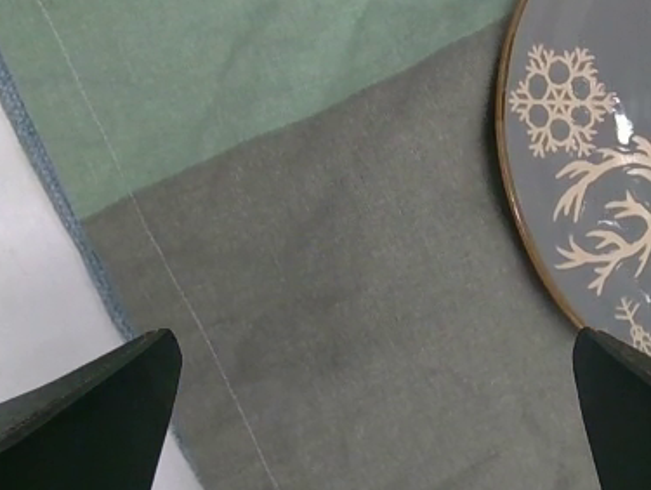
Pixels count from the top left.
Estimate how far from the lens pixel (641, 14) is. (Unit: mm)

246 millimeters

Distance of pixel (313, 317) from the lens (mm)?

240 millimeters

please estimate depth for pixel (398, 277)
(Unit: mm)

240 millimeters

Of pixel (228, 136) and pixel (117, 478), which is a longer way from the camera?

pixel (228, 136)

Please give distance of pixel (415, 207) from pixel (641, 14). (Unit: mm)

112 millimeters

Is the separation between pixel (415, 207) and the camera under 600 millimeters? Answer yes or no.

yes

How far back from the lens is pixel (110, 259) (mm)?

242 millimeters

